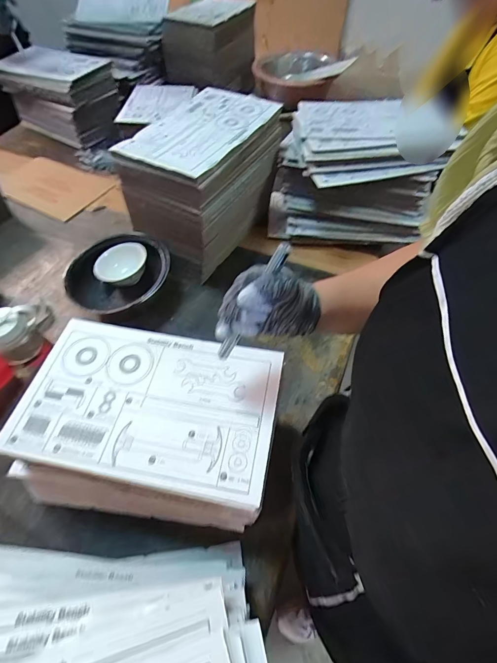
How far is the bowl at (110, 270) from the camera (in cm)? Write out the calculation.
Edges: (63, 276), (168, 275)
True size ≈ 26.1 cm
Size in pixels = sqrt((168 - 63)^2 + (276 - 275)^2) = 105 px
Focal length ≈ 340 px
Distance = focal length * true size / size in pixels = 340 * 26.1 / 105 = 84.5 cm
